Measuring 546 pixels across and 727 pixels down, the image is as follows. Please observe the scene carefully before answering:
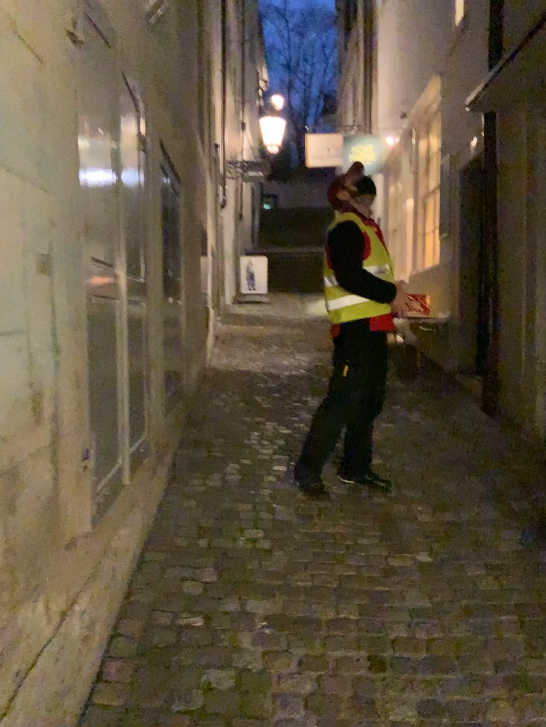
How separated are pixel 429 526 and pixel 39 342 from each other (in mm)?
2214

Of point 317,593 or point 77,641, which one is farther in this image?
point 317,593

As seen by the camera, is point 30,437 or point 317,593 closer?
point 30,437

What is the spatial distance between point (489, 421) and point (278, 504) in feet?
7.17

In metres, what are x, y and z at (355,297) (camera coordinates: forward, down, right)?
(3.47, -0.34, 0.42)

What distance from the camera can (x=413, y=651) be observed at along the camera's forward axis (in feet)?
7.17

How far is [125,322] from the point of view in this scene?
2.47 meters

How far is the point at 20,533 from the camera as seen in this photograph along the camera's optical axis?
1392 mm

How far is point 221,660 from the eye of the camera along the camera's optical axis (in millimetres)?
2083

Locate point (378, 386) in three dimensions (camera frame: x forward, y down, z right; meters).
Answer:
(3.63, 0.12, 0.56)

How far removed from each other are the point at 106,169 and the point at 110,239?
23cm

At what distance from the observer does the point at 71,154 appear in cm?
180

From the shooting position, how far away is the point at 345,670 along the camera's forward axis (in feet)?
6.80

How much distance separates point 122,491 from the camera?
246 cm

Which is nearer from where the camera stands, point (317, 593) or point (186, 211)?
point (317, 593)

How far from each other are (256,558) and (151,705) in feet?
3.25

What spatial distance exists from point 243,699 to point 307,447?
1.82 m

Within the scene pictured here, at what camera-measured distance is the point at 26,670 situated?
1.40m

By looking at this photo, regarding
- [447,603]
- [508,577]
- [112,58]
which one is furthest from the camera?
[508,577]

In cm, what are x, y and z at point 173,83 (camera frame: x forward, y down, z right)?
(400, -165, -59)

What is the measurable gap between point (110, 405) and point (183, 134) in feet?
8.24

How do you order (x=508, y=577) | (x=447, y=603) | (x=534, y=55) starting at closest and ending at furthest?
1. (x=447, y=603)
2. (x=508, y=577)
3. (x=534, y=55)

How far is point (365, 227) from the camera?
3.50 m
